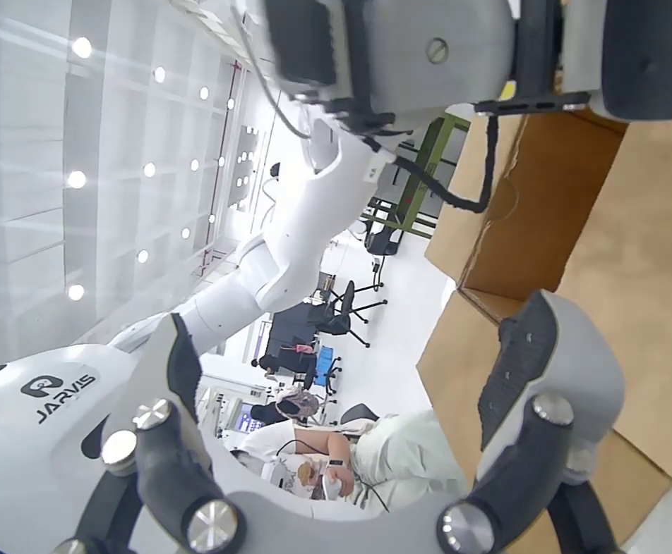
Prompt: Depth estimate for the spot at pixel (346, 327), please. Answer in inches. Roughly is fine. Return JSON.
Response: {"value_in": 143}

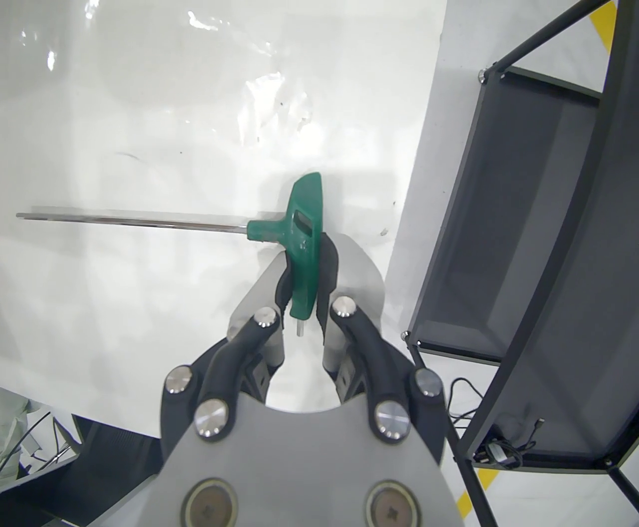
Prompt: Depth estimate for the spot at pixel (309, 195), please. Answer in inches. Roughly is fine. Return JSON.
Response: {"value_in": 4}

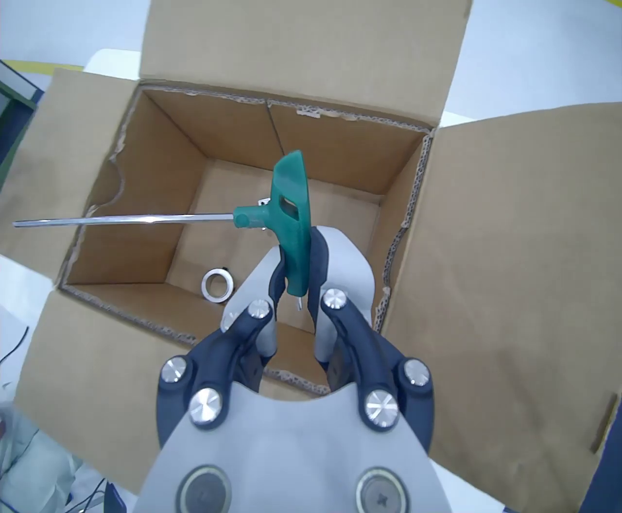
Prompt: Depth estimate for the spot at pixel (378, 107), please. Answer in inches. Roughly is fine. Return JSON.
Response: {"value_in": 7}

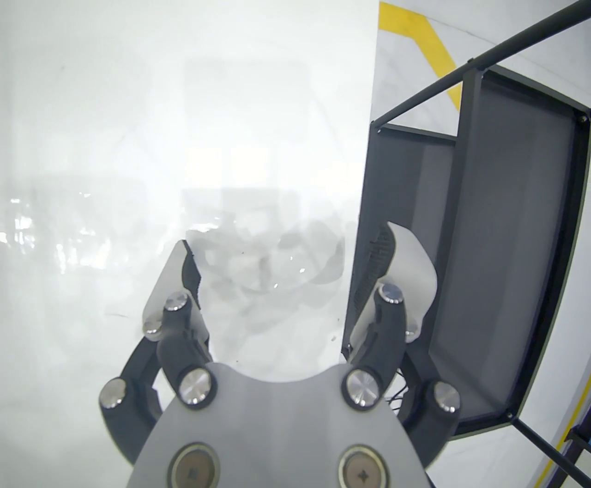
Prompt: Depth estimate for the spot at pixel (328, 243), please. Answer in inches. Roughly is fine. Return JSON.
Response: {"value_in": 5}

